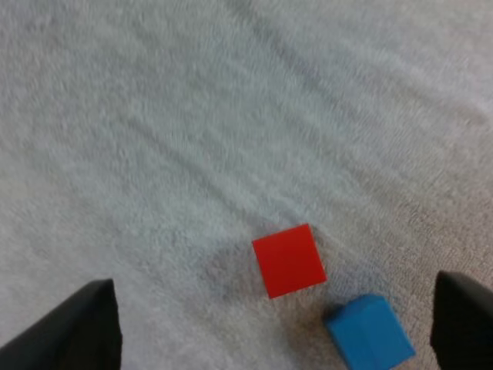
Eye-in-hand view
[request] After rotating the image a quarter turn to the left, would the red cube at pixel 288,257 sit below or above the blue cube at pixel 370,338?
[reply] below
[request] If some code reports x(the red cube at pixel 288,257) > x(the blue cube at pixel 370,338) for this photo, which way across the image, right or left, does its x-axis run?
[reply] left
[request] Measuring distance in pixels from the image's bottom edge, which of the red cube at pixel 288,257 or the blue cube at pixel 370,338 is farther?
[reply] the red cube
